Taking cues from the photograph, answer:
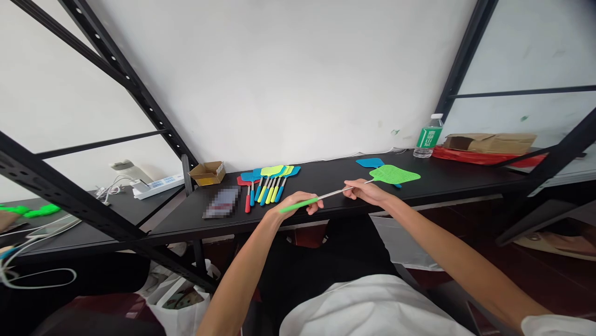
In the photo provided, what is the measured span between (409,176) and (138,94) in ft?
2.955

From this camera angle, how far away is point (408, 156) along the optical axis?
69.1 centimetres

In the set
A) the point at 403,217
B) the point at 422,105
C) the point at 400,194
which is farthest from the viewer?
the point at 422,105

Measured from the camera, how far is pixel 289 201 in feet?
1.106

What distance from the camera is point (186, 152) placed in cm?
64.8

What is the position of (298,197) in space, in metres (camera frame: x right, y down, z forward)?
(-0.006, 0.086, 0.340)

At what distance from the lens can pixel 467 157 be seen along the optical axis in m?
0.548

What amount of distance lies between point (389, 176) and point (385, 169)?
41mm

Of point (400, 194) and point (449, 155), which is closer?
point (400, 194)

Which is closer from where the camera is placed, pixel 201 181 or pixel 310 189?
pixel 310 189

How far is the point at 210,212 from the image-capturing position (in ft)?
1.407

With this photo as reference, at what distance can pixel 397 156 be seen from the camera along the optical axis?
71.1cm

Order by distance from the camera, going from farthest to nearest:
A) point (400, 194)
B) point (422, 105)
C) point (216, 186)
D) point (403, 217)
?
point (422, 105), point (216, 186), point (400, 194), point (403, 217)

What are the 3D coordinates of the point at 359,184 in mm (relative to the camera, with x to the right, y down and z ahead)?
(147, 51, 372)

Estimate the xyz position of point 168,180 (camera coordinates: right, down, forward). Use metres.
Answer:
(-0.583, 0.071, 0.651)

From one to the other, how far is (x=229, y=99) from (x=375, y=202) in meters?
0.703

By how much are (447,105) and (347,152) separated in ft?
1.556

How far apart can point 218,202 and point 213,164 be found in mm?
337

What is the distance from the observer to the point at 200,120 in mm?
602

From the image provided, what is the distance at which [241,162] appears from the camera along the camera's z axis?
708 millimetres

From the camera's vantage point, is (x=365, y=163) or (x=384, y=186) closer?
(x=384, y=186)

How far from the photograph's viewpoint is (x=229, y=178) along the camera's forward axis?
67.0cm

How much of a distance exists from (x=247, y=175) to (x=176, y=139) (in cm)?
34.0
